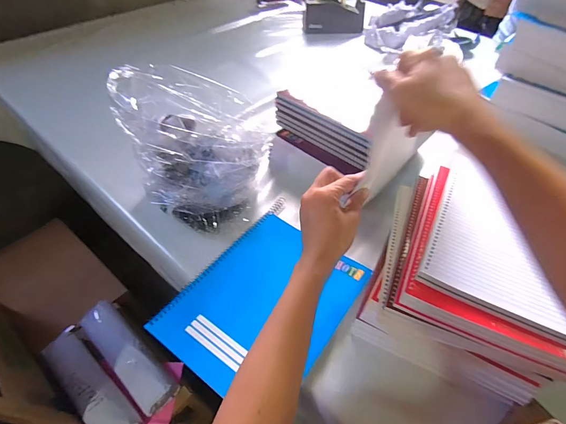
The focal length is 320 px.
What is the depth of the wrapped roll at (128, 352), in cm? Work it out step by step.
Edge pixels: (91, 309), (164, 403)
True size: about 27.9 cm
Size in pixels = sqrt((164 - 91)^2 + (403 - 309)^2) = 119 px
Depth = focal length * true size / size in pixels = 320 * 27.9 / 119 = 75.0 cm
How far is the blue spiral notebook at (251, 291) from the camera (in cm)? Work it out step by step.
Edge pixels: (346, 257), (219, 396)
True size: about 26.6 cm
Size in pixels = sqrt((346 - 219)^2 + (396 - 257)^2) = 188 px
Depth = focal length * true size / size in pixels = 320 * 26.6 / 188 = 45.3 cm
